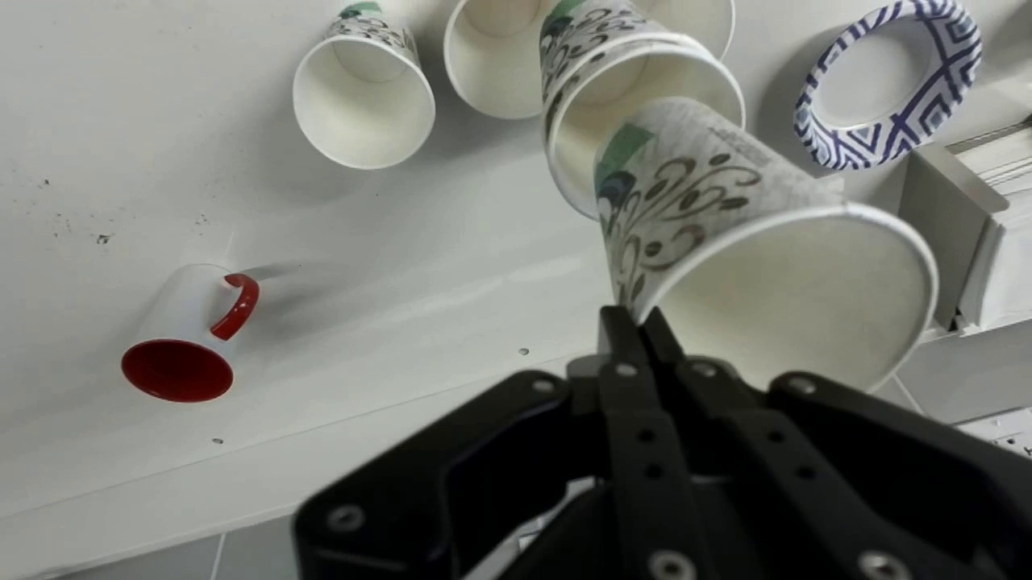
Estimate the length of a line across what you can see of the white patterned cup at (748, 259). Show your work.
Actual size ≈ 12.1 cm
Opposite edges: (595, 170), (909, 353)
Size in pixels = √((909 − 595)² + (353 − 170)²) = 363 px
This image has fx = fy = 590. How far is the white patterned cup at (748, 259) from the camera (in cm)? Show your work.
Distance = focal length × actual size / size in pixels = 590 × 12.1 / 363 = 19.7 cm
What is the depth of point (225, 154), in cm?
49.8
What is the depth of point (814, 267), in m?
0.192
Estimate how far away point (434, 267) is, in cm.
61.4
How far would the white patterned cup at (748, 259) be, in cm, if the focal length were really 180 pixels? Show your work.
Distance = focal length × actual size / size in pixels = 180 × 12.1 / 363 = 6.0 cm
